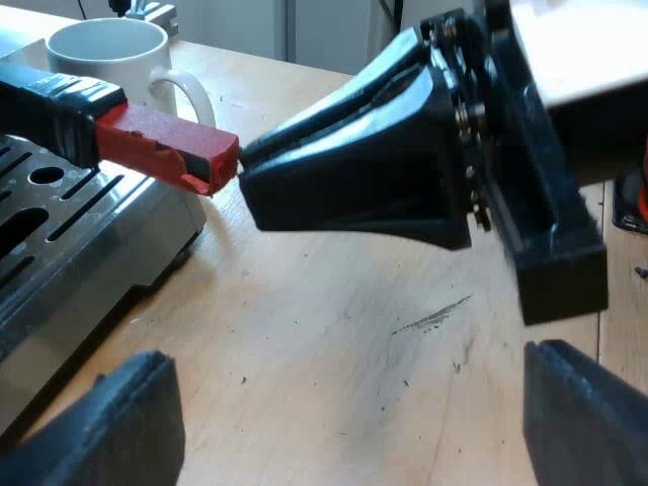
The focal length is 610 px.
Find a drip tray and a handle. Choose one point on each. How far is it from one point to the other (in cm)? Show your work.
Drip tray: pixel (88, 235), depth: about 31.8 cm
Handle: pixel (183, 80), depth: about 40.8 cm
Difference in the image plane: about 10.9 cm
Depth difference = 40.8 - 31.8 = 9.0 cm
Straight-line distance = sqrt(difference in the image plane^2 + depth difference^2) = sqrt(10.9^2 + 9.0^2) = 14.1 cm
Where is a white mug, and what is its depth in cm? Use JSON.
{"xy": [117, 51], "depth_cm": 46.1}
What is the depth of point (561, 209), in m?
0.138
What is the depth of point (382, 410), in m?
0.313
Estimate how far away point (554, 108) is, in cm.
15.8
